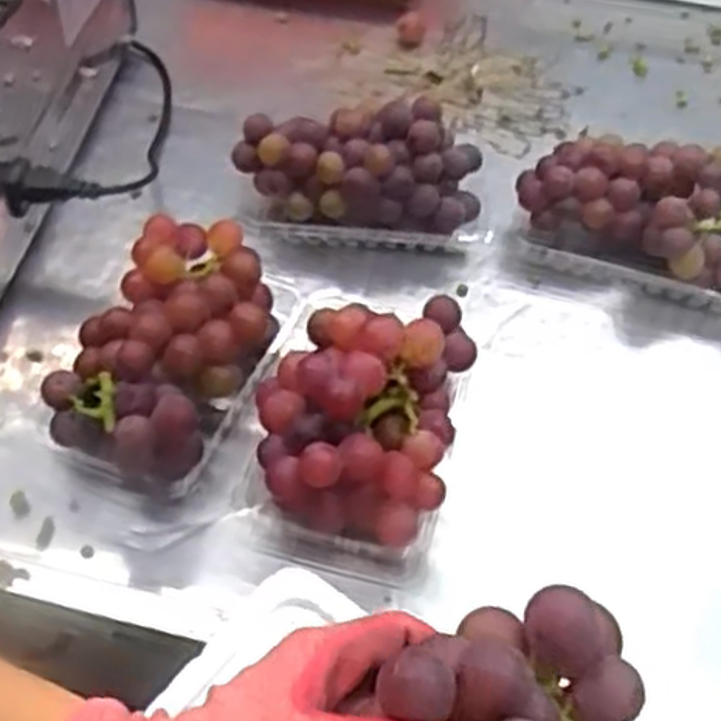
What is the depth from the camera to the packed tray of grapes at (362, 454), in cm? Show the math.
Edges: (356, 301), (356, 576)
Real size across the line of sight ≈ 16.5 cm
Apparent size = 576 - 301 = 275 px
Focal length ≈ 990 px
Distance = focal length × real size / apparent size = 990 × 16.5 / 275 = 59.4 cm
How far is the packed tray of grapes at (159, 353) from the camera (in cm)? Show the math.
Edges: (243, 230), (93, 467)
Real size across the line of sight ≈ 17.9 cm
Apparent size = √((243 - 93)² + (467 - 230)²) = 280 px
Distance = focal length × real size / apparent size = 990 × 17.9 / 280 = 63.3 cm
